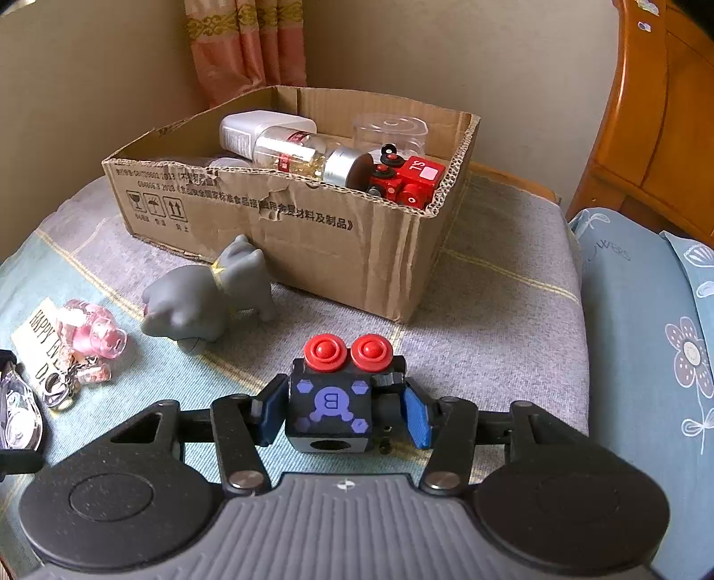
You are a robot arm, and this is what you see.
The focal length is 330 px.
The distance from the camera to the surface at x=176, y=128 is 249mm.
Going straight from the surface at x=464, y=120 to the surface at x=189, y=220 covers 288mm.
Measured from the camera, the closer of the surface at x=189, y=220 and the surface at x=296, y=31 is the surface at x=189, y=220.
Straight-line distance, the surface at x=176, y=128 to the surface at x=419, y=303: 266mm.
The surface at x=419, y=303 has a depth from the camera of 197mm.
The distance from the camera to the surface at x=228, y=260 is 170mm.
